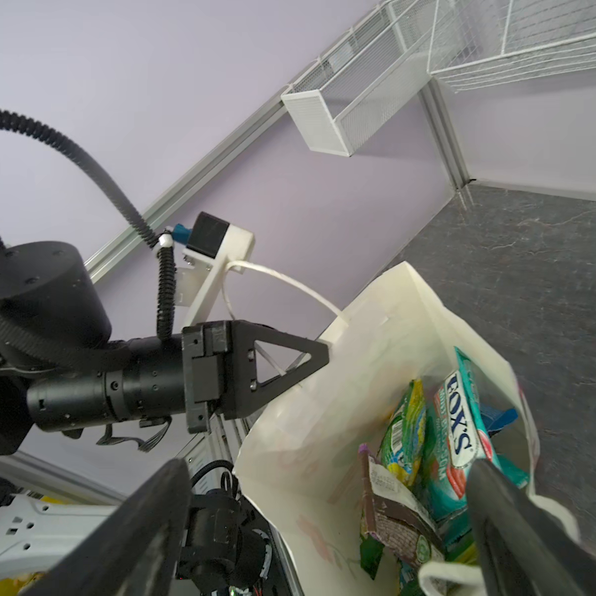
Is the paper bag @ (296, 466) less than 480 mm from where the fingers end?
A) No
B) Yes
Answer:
B) Yes
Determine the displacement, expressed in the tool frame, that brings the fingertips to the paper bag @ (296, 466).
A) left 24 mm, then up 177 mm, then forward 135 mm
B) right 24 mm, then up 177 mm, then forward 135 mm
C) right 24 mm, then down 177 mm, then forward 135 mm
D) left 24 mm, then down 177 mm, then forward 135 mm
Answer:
D) left 24 mm, then down 177 mm, then forward 135 mm
